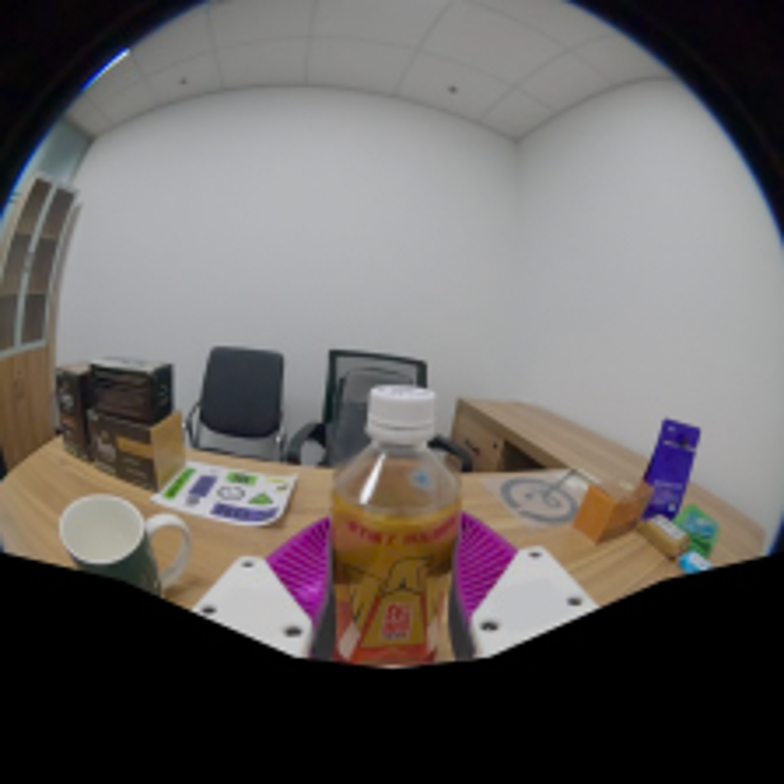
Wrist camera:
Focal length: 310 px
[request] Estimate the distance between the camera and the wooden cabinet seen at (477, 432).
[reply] 1186 millimetres
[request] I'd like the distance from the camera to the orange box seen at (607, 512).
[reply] 336 millimetres
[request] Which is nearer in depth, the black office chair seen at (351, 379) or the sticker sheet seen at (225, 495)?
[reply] The sticker sheet
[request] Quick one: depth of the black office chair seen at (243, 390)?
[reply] 1226 millimetres
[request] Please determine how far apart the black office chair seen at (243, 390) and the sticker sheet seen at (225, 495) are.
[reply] 976 millimetres
